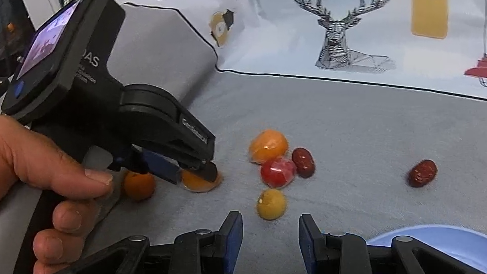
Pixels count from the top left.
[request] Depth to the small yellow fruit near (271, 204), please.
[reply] 26.8 centimetres
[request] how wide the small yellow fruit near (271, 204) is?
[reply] 2.8 centimetres
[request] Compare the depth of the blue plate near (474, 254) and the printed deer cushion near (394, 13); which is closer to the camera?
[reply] the blue plate
